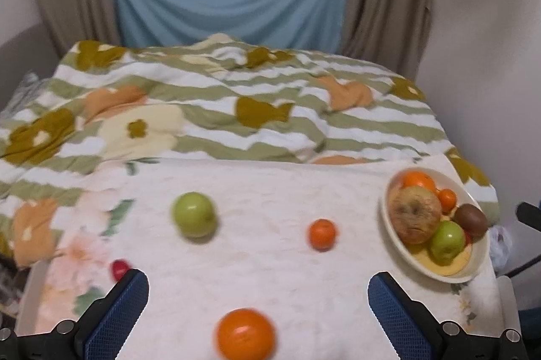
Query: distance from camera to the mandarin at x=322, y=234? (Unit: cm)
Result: Roughly 29.4 centimetres.
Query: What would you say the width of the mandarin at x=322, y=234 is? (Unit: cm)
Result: Maybe 3.7 centimetres.
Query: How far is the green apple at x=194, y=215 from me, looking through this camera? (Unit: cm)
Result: 28.6 centimetres or so.
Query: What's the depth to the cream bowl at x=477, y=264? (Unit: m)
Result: Depth: 0.259 metres.
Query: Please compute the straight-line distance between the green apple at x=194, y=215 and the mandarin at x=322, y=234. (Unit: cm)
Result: The distance is about 14.7 centimetres.
